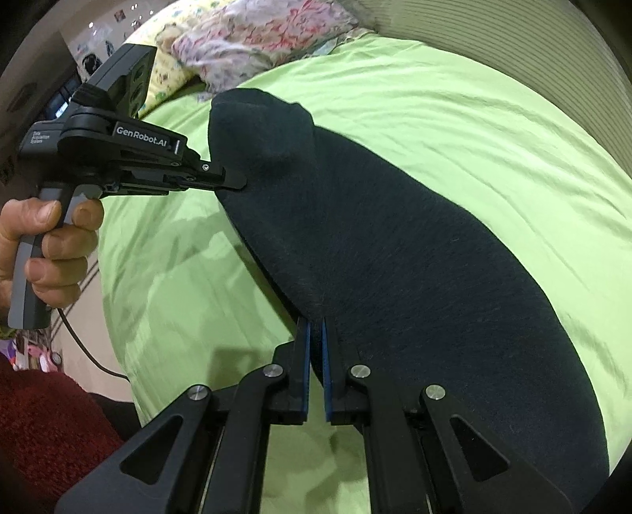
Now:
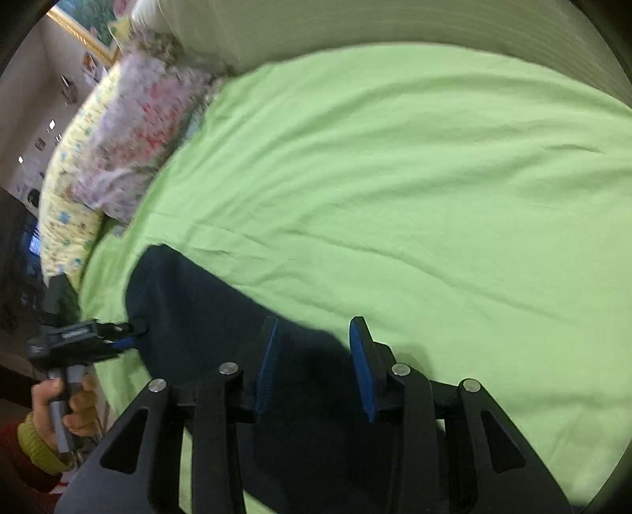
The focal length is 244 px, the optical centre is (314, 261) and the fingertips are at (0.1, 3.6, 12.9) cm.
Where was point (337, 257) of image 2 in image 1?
[465, 177]
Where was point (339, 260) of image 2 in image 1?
[469, 178]
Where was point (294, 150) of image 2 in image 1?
[436, 105]
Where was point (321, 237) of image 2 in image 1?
[456, 161]
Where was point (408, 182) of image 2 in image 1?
[517, 163]
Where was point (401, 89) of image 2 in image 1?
[521, 112]
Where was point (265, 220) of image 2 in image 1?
[405, 132]
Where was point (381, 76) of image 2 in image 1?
[511, 97]
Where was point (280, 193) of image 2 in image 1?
[423, 123]
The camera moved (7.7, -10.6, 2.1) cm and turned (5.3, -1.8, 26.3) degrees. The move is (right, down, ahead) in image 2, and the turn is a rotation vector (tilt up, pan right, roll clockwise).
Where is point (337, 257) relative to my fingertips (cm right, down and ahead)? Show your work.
Match in image 1: (465, 177)
Lens distortion: too large to triangulate
Estimated depth: about 15.0 cm
Right of the camera = (x - centre x) * depth / focal length = (337 - 314) * 15.0 / 244 = 1.4 cm
Down from the camera = (y - centre y) * depth / focal length = (257 - 261) * 15.0 / 244 = -0.2 cm
From the fingertips = (right, down, depth) - fingertips = (1.4, -0.2, 15.0) - (0.1, 3.6, 12.9) = (1.3, -3.8, 2.1) cm
Between the fingers? no
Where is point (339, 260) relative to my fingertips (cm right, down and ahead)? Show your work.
Match in image 1: (469, 178)
Lens distortion: too large to triangulate
Estimated depth: about 14.8 cm
Right of the camera = (x - centre x) * depth / focal length = (339 - 314) * 14.8 / 244 = 1.5 cm
Down from the camera = (y - centre y) * depth / focal length = (260 - 261) * 14.8 / 244 = -0.1 cm
From the fingertips = (right, down, depth) - fingertips = (1.5, -0.1, 14.8) - (0.1, 3.6, 12.9) = (1.4, -3.7, 1.9) cm
Between the fingers? no
